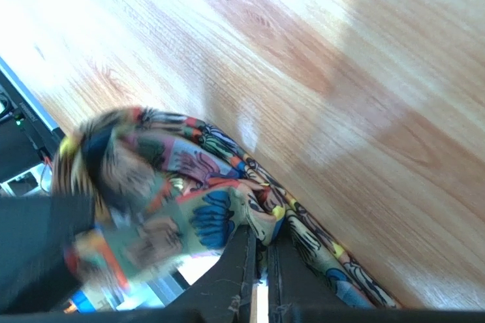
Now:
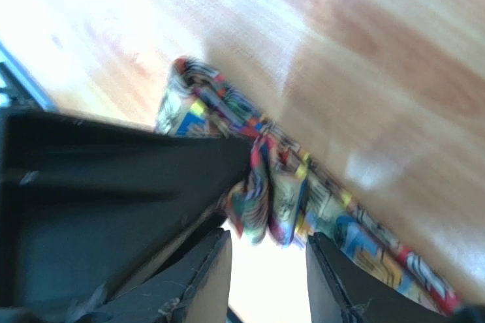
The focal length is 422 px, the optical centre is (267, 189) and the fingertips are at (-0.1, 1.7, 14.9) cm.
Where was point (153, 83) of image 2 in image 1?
[128, 99]
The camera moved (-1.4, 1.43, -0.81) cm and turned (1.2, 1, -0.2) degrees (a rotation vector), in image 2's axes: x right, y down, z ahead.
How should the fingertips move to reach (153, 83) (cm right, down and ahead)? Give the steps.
Same point in image 1: (128, 99)
Lens distortion: small
Corrected for the turn = (128, 99) rotated by (-1.2, -1, 0.2) degrees = (121, 107)
Disparity in x = 121 - 153 = -32 px
Pixels from centre = 121 - 267 = -146 px
Depth = (focal length * move right - pixels from centre * move ahead) / disparity = (422 * (-1.4) - (-146) * (-0.81)) / (-32) = (-590.8 - 118.26) / (-32) = -709.06 / (-32) = 22.2 cm
Right of the camera = (x - centre x) * depth / focal length = (153 - 267) * 22.2 / 422 = -6.0 cm
Down from the camera = (y - centre y) * depth / focal length = (83 - 189) * 22.2 / 422 = -5.6 cm
Offset = (right, down, depth) - fingertips = (-6.0, -5.6, 22.2) - (-0.1, 1.7, 14.9) = (-5.9, -7.3, 7.3) cm
Would the fingertips close on that exact spot? no
